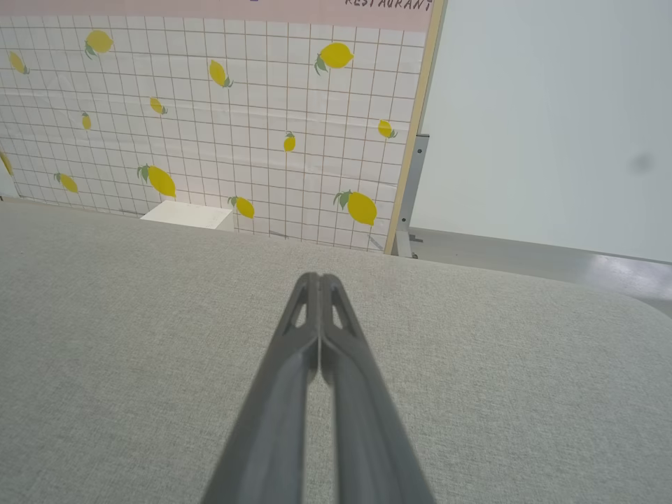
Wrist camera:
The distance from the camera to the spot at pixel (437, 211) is 102 centimeters.
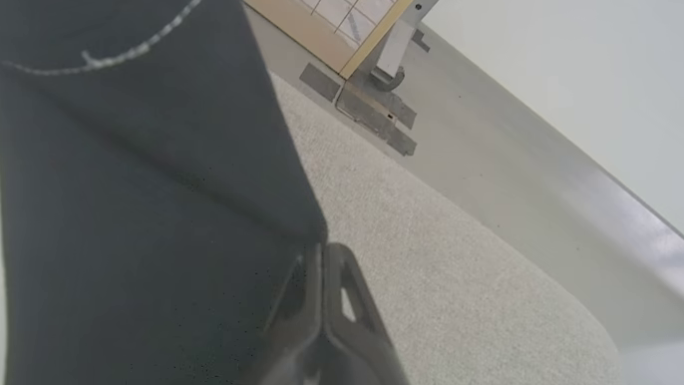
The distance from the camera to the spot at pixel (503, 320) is 35 centimeters.
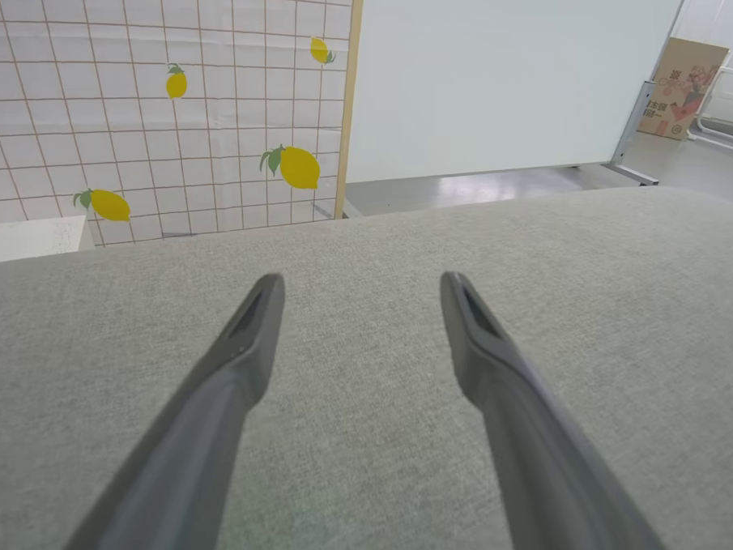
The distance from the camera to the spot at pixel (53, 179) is 55 centimeters.
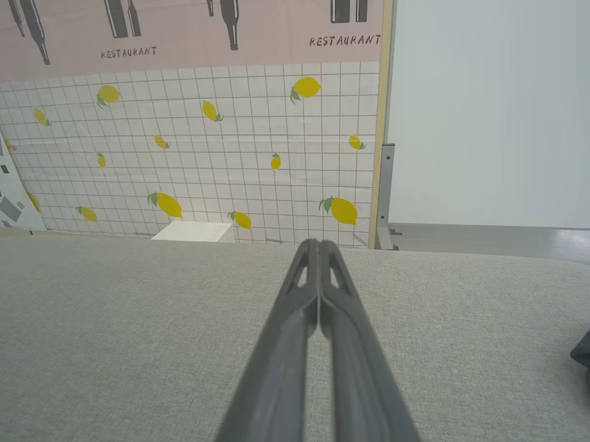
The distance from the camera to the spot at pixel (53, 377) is 26 centimeters.
